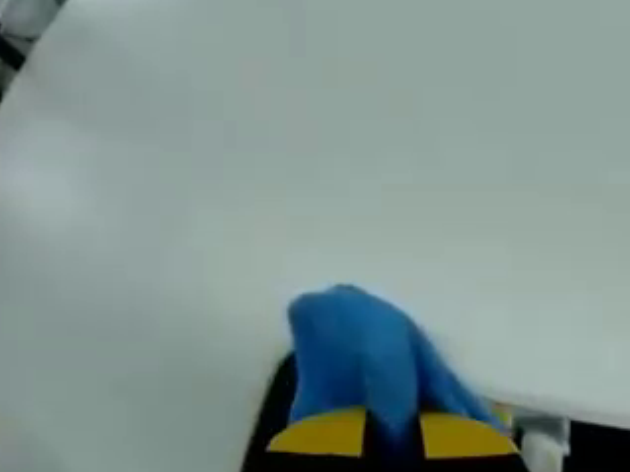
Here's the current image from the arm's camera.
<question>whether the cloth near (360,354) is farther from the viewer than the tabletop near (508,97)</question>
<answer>No.</answer>
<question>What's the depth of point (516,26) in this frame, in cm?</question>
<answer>16.8 centimetres.</answer>
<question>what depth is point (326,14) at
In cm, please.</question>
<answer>22.3 centimetres.</answer>
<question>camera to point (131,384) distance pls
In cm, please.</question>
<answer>19.0 centimetres.</answer>
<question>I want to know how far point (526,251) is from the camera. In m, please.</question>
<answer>0.135 metres.</answer>
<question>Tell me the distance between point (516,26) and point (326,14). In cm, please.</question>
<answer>11.1 centimetres.</answer>
